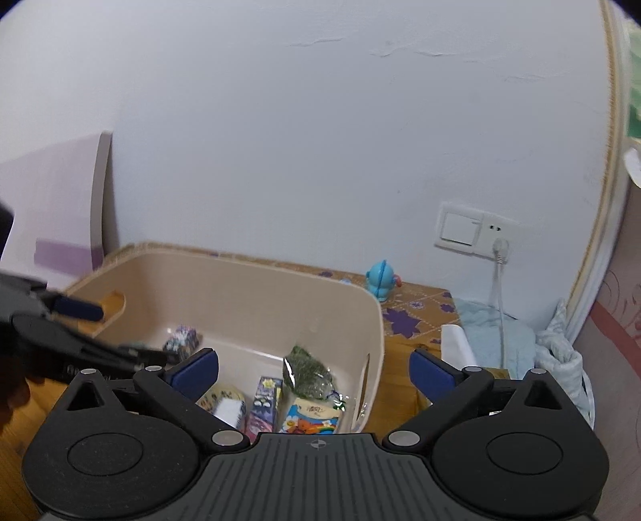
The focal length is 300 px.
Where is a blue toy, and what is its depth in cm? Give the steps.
Position in the image: (381, 279)
Edge pixels: (370, 268), (391, 289)
Size in the image = √((391 − 370)² + (289 − 268)²) = 30 px
Actual size ≈ 5.2 cm
Distance = focal length × actual size ÷ size in the image = 300 × 5.2 ÷ 30 = 52.0 cm
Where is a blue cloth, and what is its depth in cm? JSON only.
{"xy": [479, 319], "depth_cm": 54.4}
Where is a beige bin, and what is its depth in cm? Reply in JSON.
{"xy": [250, 311], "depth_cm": 34.1}
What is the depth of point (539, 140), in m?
0.421
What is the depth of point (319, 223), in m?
0.584
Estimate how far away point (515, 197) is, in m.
0.484
